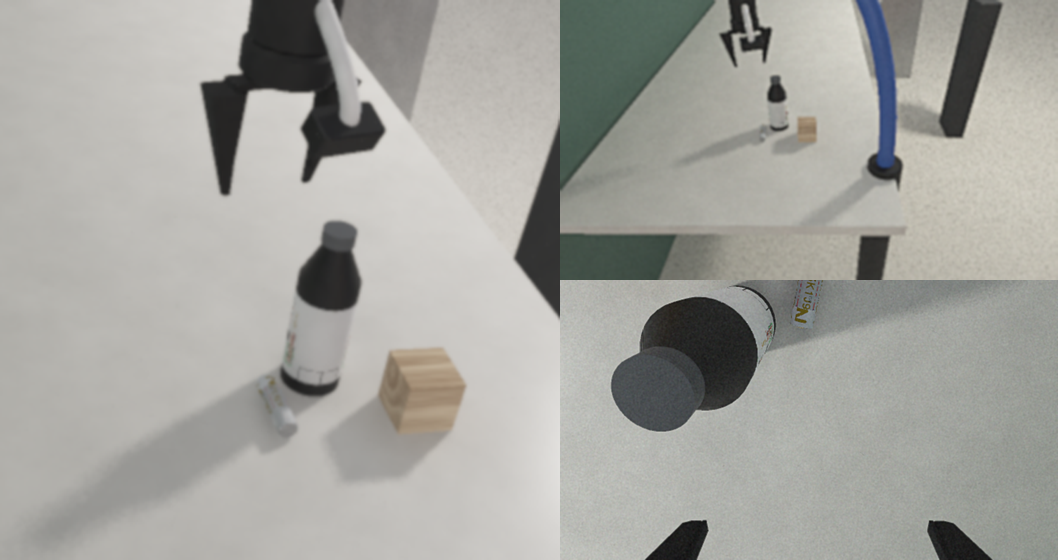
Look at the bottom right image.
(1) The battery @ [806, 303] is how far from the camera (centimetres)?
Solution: 23.9 centimetres
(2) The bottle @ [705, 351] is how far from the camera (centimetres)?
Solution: 13.5 centimetres
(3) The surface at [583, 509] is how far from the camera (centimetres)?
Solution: 35.1 centimetres
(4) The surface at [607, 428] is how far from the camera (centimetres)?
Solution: 30.7 centimetres
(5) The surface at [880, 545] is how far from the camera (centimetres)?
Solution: 37.0 centimetres
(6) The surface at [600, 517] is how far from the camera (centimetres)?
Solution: 35.6 centimetres
